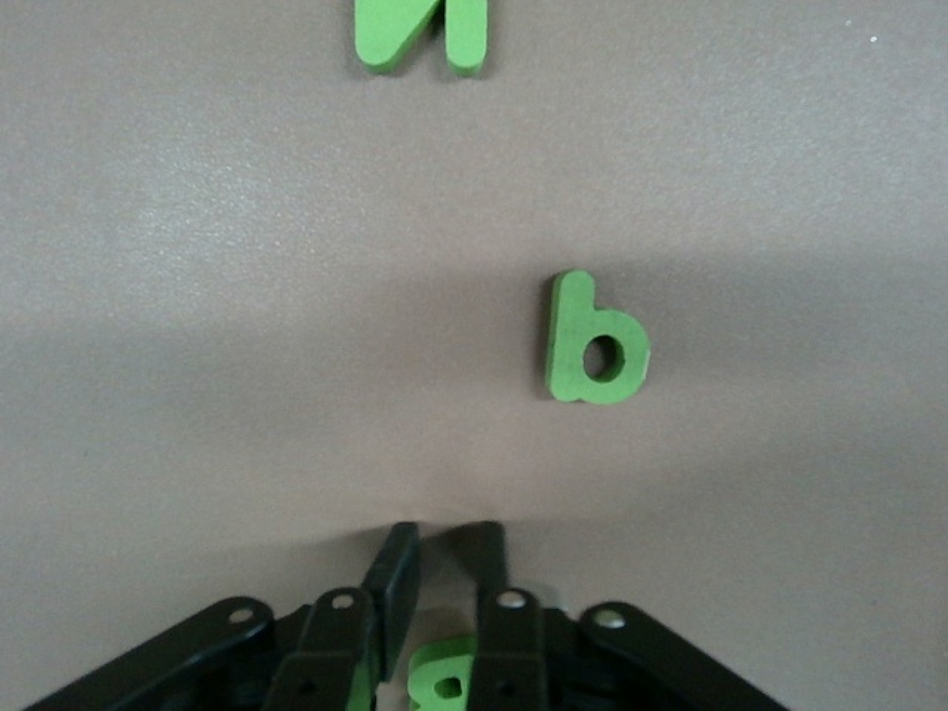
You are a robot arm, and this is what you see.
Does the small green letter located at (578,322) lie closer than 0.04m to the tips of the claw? no
